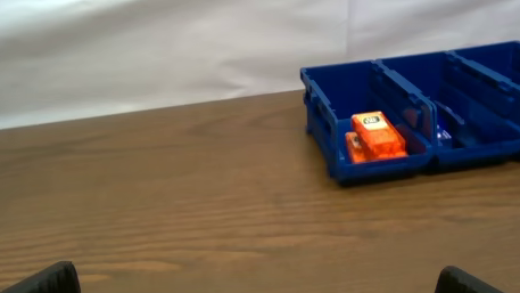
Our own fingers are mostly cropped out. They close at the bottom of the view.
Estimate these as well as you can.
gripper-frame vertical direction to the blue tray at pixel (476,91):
down
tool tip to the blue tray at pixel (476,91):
43.5cm
